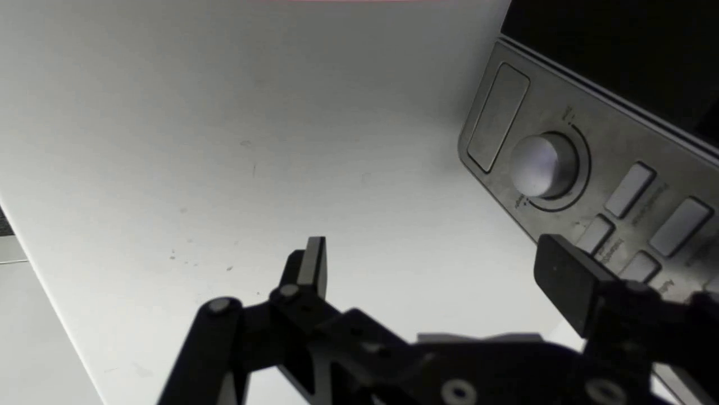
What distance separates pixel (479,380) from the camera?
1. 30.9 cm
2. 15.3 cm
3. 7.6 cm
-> 3
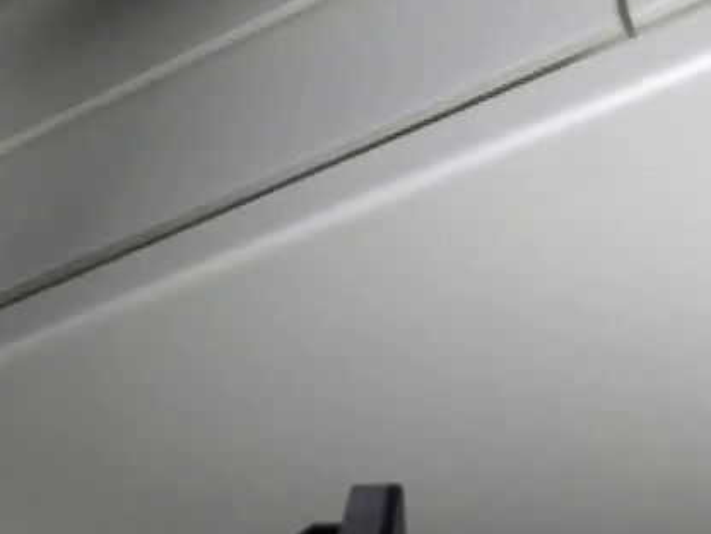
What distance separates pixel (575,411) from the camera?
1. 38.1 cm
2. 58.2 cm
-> 1
